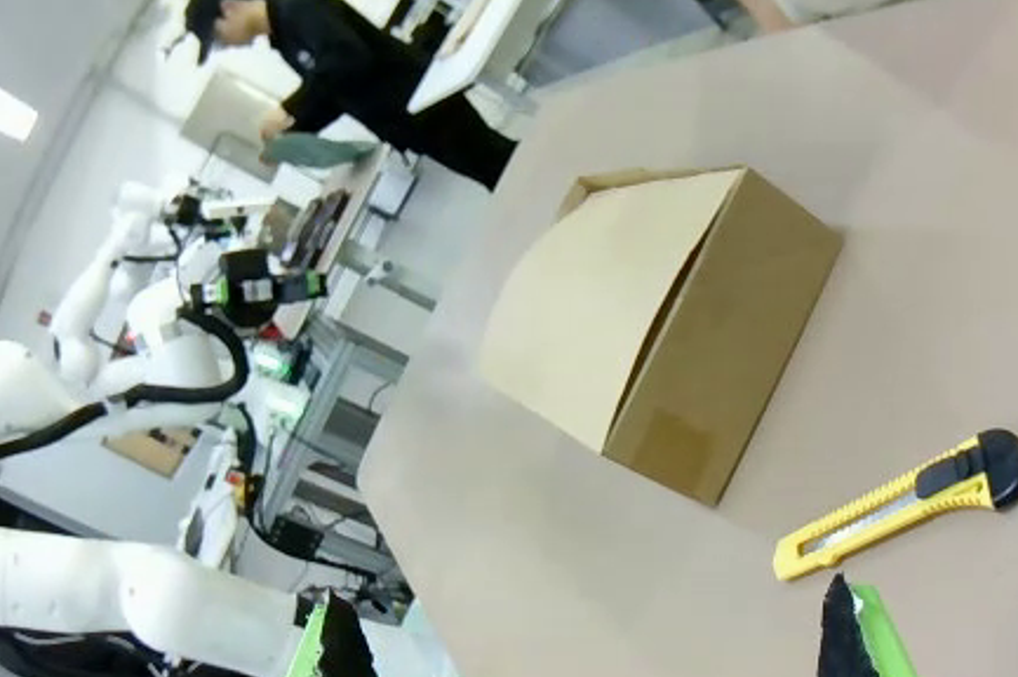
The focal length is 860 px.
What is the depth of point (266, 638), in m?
0.863
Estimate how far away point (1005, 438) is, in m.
0.338
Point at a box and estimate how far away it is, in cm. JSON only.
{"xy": [650, 323], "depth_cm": 47.1}
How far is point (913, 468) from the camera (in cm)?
38.7
